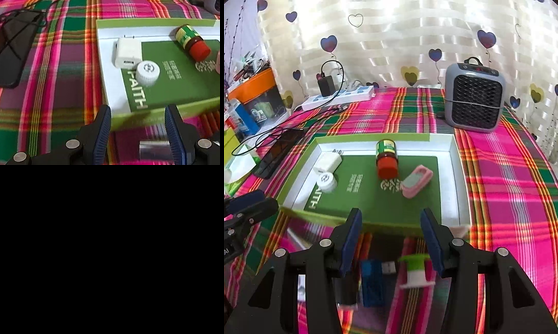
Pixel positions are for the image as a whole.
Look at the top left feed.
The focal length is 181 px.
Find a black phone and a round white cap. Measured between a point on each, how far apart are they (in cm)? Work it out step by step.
Black phone: at (9, 48), depth ≈ 21.6 cm
Round white cap: at (147, 70), depth ≈ 20.7 cm
Offset across the image ≈ 20.0 cm
Depth offset = 21.6 − 20.7 = 0.9 cm
Straight-line distance = √(offset across the image² + depth offset²) = √(20.0² + 0.9²) = 20.0 cm
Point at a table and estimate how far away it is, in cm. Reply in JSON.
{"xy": [49, 69], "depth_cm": 21.4}
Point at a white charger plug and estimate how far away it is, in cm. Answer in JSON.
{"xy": [126, 53], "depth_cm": 22.0}
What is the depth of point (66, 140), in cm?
15.8
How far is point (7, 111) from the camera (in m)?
0.16
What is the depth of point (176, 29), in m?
0.28
